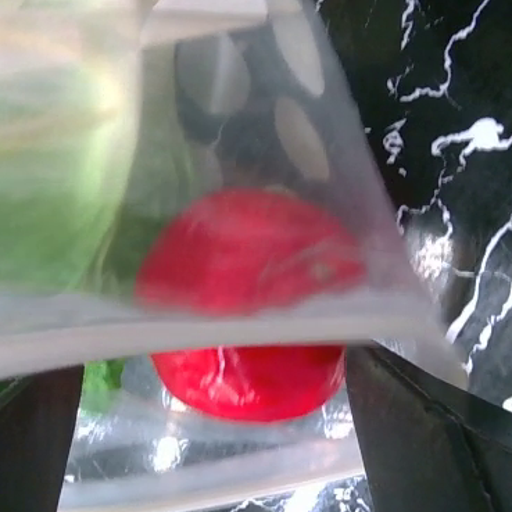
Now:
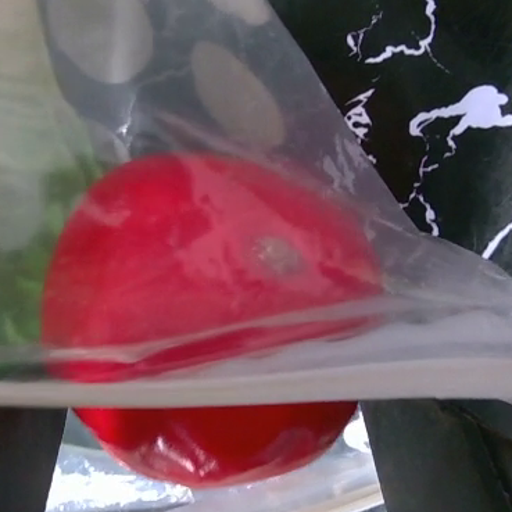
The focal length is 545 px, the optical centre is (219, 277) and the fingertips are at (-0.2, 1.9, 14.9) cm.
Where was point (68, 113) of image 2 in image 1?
[178, 132]
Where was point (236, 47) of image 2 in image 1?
[304, 105]
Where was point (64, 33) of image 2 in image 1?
[186, 74]
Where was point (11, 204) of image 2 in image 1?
[130, 194]
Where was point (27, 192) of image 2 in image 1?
[144, 185]
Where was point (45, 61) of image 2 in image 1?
[171, 93]
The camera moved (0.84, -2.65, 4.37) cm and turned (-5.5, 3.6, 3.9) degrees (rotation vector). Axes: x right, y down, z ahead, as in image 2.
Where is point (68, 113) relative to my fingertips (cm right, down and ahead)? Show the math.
In image 1: (178, 132)
Lens distortion: small
Without the rotation = (178, 132) rotated by (5.5, -3.6, -3.9) degrees = (130, 78)
Parallax in x = 130 - 68 = 62 px
Pixels from centre = 130 - 219 = -89 px
Depth = (focal length · move right - pixels from centre · move ahead) / parallax = (545 · 0.84 - (-89) · 4.37) / 62 = (457.8 - (-388.93)) / 62 = 846.73 / 62 = 13.7 cm
Right of the camera = (x - centre x) · depth / focal length = (68 - 219) · 13.7 / 545 = -3.8 cm
Down from the camera = (y - centre y) · depth / focal length = (113 - 277) · 13.7 / 545 = -4.1 cm
Offset = (right, down, depth) - fingertips = (-3.8, -4.1, 13.7) - (-0.2, 1.9, 14.9) = (-3.6, -6.0, -1.2) cm
Would the fingertips close on that exact spot? no
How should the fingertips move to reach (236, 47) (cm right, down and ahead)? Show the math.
In image 1: (304, 105)
Lens distortion: small
Without the rotation = (304, 105) rotated by (5.5, -3.6, -3.9) degrees = (258, 43)
Parallax in x = 258 - 236 = 22 px
Pixels from centre = 258 - 219 = 39 px
Depth = (focal length · move right - pixels from centre · move ahead) / parallax = (545 · 0.84 - 39 · 4.37) / 22 = (457.8 - 170.43) / 22 = 287.37 / 22 = 13.1 cm
Right of the camera = (x - centre x) · depth / focal length = (236 - 219) · 13.1 / 545 = 0.4 cm
Down from the camera = (y - centre y) · depth / focal length = (47 - 277) · 13.1 / 545 = -5.5 cm
Offset = (right, down, depth) - fingertips = (0.4, -5.5, 13.1) - (-0.2, 1.9, 14.9) = (0.6, -7.4, -1.8) cm
Would the fingertips close on that exact spot? no
